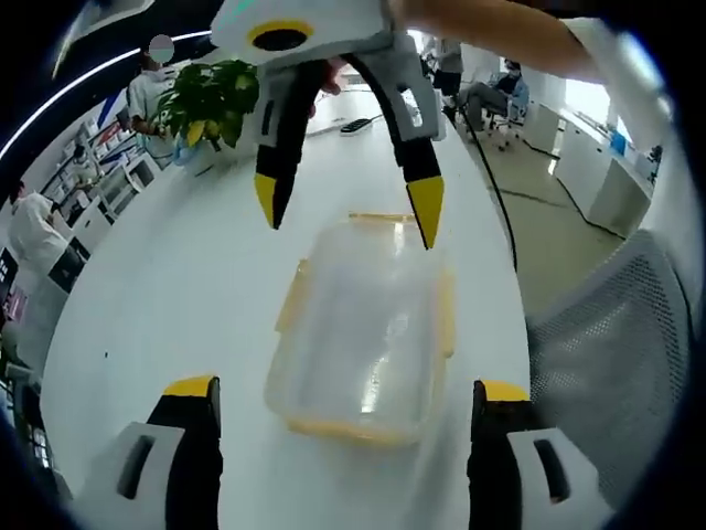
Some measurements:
How far is the surface at (195, 140) away from the white table near (166, 276)? -> About 0.295 m.
Find the distance between the green potted plant near (210, 99) and the surface at (265, 288). -> About 0.464 m.
What depth would a depth sensor at the camera report for the white table near (166, 276)? -> About 0.300 m.
